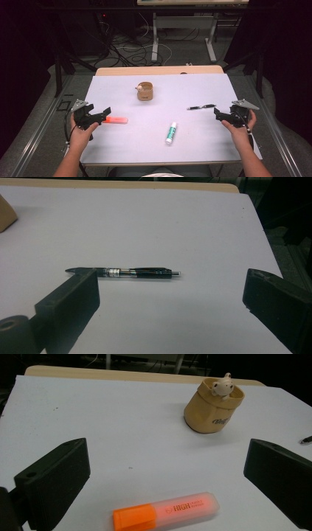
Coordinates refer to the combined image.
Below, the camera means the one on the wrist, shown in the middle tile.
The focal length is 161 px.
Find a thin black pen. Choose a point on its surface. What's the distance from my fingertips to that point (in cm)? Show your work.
Where the fingertips would meet: pixel (168, 274), depth ≈ 11.2 cm
Thin black pen: pixel (125, 273), depth ≈ 19.9 cm
Forward = object depth − fingertip depth = 19.9 − 11.2 = 8.7 cm
Right of the fingertips ≈ -4.6 cm
Down from the fingertips ≈ 0.4 cm
Straight-line distance = √(forward² + right² + down²) = √(8.7² + (-4.6)² + 0.4²) = 9.8 cm
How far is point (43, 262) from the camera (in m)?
0.233
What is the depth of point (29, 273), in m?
0.219
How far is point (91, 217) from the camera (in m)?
0.302
